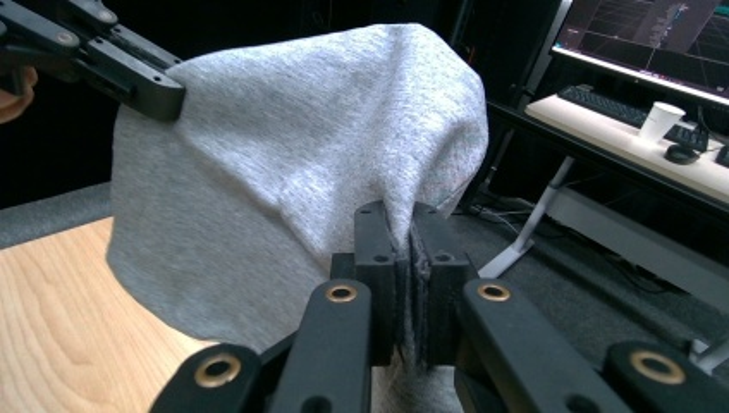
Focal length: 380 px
Q: From this vantage point, how far off is the paper cup at <657, 121>? Measure in centimeters.
A: 101.6
Q: Camera-to-monitor at <654, 33> range? Measure in centimeters.
A: 115.0
Q: Am I right that the cloth at <284, 172> is closer to the camera than the point at <475, 250>, or not? (Y/N)
A: Y.
Q: Compared with the point at <129, 19>, is the point at <578, 221> closer to the camera? (Y/N)
A: N.
Q: Depth to the point at <710, 203>, please. Measure in centimeters.
A: 79.0
Q: Tell me the distance between the camera and the point at <619, 200>. Measure in centimeters.
A: 160.1
Q: Out of the point at <638, 246> and the point at <226, 312>, which is closer in?
A: point at <226, 312>
